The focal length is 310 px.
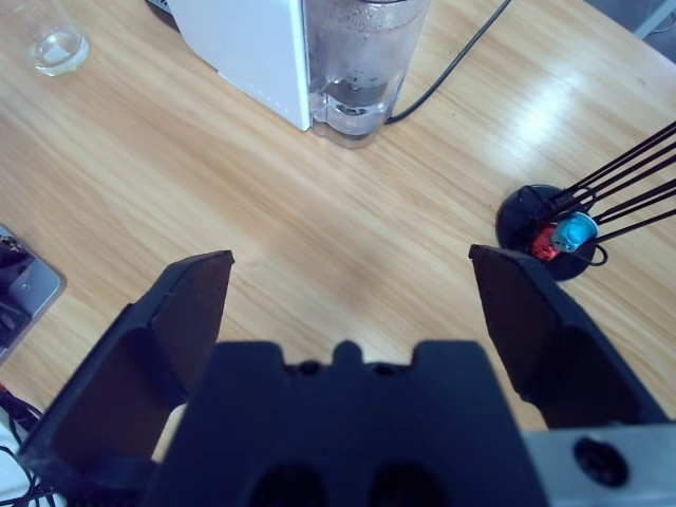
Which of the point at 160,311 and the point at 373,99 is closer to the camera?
the point at 160,311

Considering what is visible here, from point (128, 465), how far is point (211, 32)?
0.370m

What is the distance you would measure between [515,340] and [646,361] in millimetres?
370

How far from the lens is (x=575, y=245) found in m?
0.275

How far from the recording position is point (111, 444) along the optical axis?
62 millimetres

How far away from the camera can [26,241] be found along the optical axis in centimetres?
30.5

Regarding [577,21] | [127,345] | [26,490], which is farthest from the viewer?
[577,21]

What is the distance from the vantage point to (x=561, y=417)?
0.075m

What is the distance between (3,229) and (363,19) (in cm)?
38.6

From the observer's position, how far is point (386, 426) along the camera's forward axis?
4.4 centimetres

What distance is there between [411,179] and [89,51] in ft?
1.330

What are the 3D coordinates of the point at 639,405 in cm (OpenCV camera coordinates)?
(5.3, 2.5, 5.6)

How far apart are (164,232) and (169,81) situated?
180 mm

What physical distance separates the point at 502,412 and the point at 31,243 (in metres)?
0.429

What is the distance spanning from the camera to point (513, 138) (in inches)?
14.63

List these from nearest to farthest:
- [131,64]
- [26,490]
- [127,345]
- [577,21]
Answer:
1. [127,345]
2. [26,490]
3. [131,64]
4. [577,21]

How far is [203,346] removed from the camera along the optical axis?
96mm

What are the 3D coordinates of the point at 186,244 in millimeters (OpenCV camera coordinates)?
(-162, -24, 317)

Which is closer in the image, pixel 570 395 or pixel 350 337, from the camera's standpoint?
pixel 570 395

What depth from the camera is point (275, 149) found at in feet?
1.135

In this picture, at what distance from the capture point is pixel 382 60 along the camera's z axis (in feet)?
0.793

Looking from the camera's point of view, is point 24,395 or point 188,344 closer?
point 188,344

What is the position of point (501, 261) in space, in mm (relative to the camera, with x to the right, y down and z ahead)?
(49, -2, 99)
